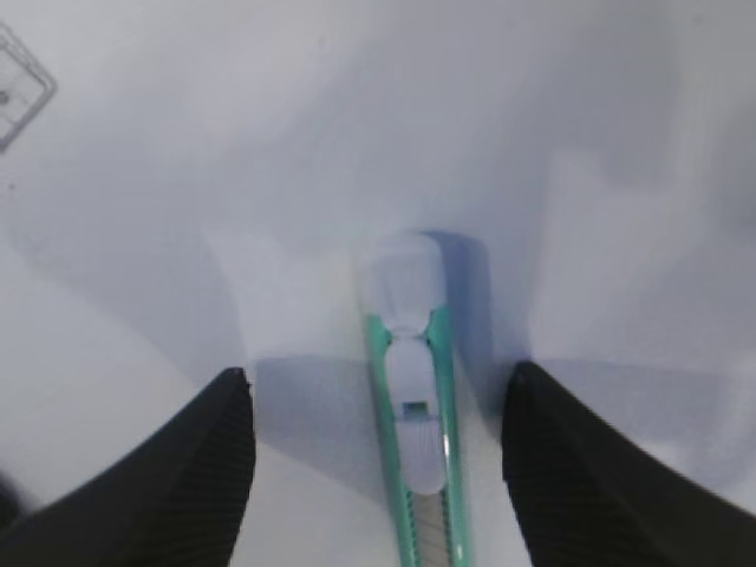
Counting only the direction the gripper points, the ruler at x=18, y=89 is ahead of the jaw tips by 0.015 metres.
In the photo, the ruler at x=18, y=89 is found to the left of the gripper.
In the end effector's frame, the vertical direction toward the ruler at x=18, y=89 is up.
